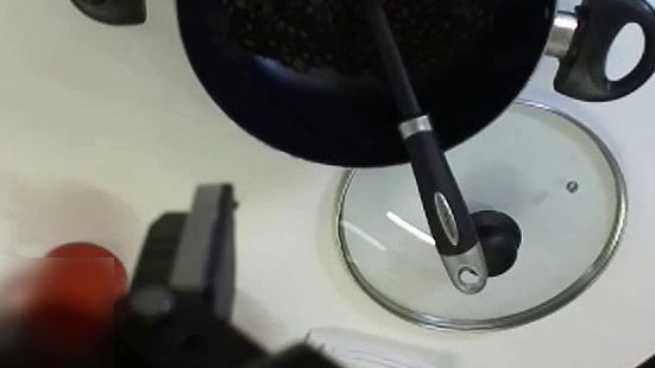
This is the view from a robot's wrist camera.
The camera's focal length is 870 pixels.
Question: Range to the black ladle at column 394, row 58? Tell me briefly.
Answer: It's 58.9 cm away.

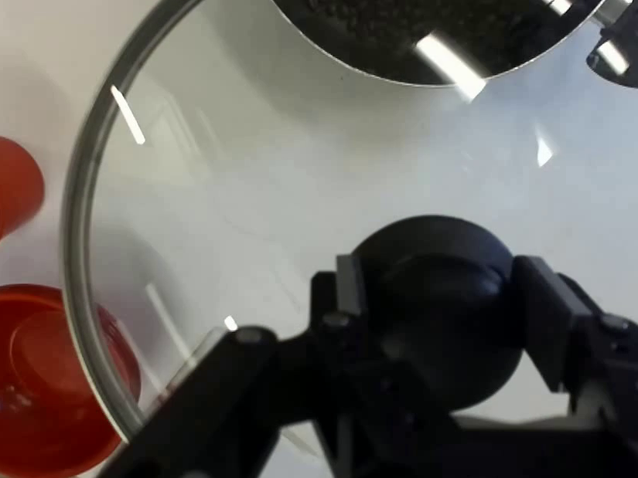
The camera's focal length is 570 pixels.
Question: Range to the surface at column 390, row 331? Tell me briefly.
Answer: It's 15.9 cm away.

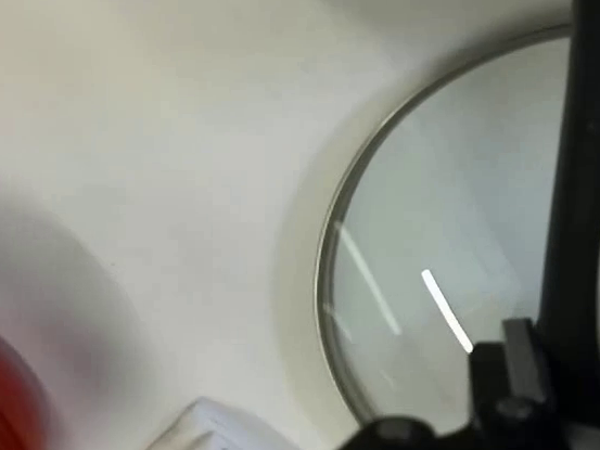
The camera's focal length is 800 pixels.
Question: Range to the surface at column 316, row 123? Tell me briefly.
Answer: It's 32.8 cm away.

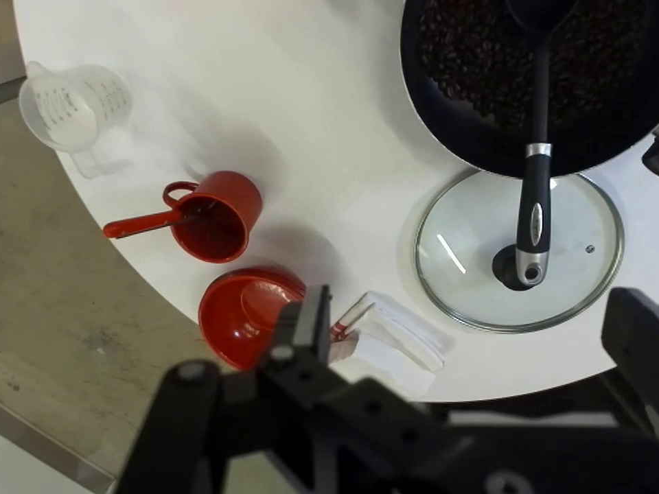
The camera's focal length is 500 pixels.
Question: Range to the black ladle at column 536, row 206? Tell me briefly.
Answer: It's 43.7 cm away.

